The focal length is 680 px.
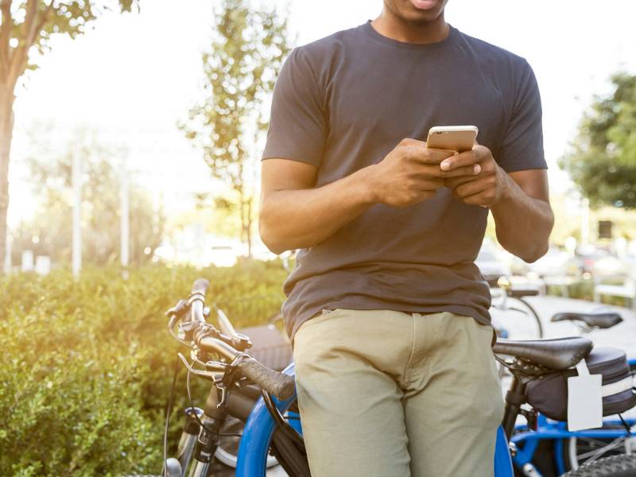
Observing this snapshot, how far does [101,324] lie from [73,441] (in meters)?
1.74

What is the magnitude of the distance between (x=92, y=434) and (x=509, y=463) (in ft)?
5.15

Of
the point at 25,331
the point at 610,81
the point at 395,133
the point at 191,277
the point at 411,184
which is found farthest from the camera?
the point at 610,81

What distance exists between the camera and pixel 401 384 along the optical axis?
1.68 m

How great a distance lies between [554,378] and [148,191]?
33574 mm

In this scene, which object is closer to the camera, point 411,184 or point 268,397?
point 411,184

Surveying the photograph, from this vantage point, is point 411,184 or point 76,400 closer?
point 411,184

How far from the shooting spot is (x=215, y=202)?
11.9m

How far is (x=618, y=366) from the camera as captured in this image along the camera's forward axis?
2.53 metres

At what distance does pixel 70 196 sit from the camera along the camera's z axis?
42.3m

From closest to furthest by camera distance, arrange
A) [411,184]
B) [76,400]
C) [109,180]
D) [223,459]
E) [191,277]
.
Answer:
[411,184] < [223,459] < [76,400] < [191,277] < [109,180]

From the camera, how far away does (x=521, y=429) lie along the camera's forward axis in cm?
303

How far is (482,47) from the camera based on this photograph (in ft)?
6.15

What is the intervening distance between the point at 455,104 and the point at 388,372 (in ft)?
2.29

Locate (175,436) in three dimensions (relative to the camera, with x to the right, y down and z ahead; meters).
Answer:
(-0.87, 1.21, 4.16)

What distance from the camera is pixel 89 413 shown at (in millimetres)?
2844

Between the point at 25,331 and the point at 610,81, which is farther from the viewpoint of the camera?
the point at 610,81

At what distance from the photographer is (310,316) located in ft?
5.49

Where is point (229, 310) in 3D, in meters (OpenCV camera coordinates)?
(-0.74, 0.60, 5.73)

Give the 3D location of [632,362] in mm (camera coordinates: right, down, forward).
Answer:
(1295, 512, 2816)

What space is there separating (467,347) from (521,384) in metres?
0.98

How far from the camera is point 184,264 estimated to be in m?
8.13

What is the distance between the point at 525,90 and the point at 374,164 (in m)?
0.62
